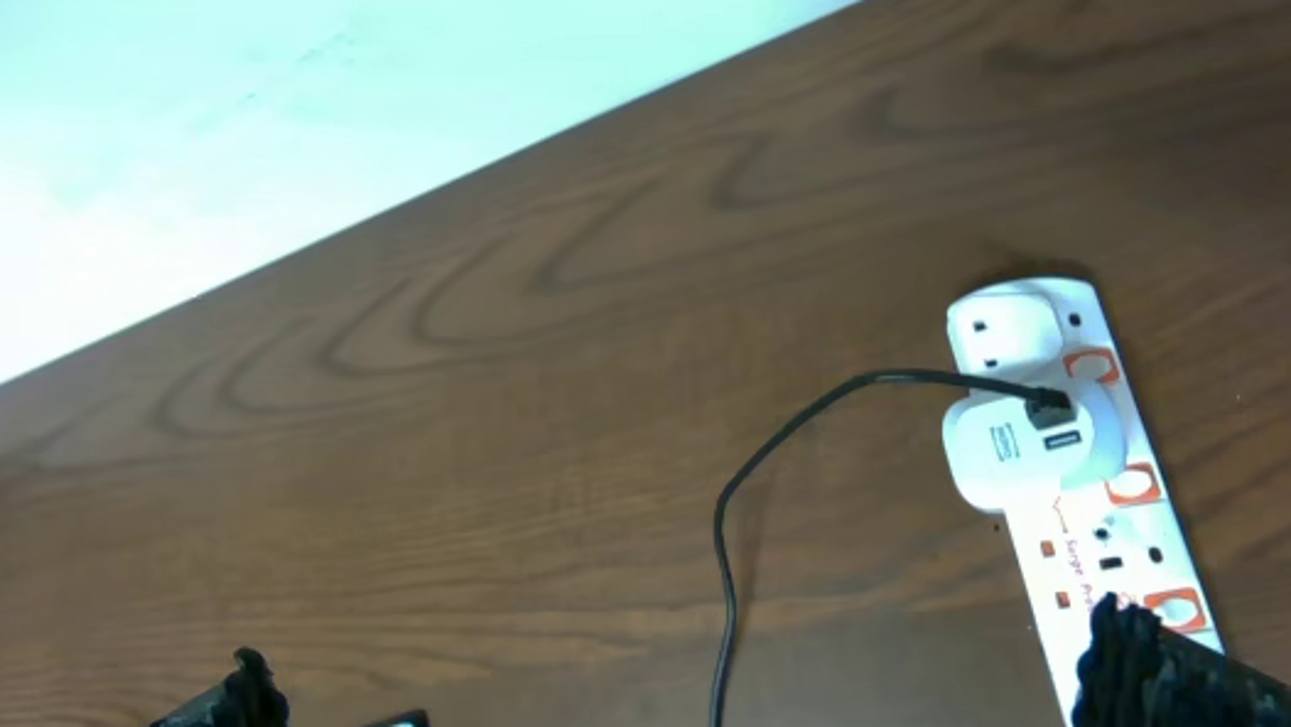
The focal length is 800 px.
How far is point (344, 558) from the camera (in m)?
0.553
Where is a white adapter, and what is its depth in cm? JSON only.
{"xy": [1056, 470], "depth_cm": 32.1}
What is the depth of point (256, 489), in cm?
60.8
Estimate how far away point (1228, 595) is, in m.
0.335
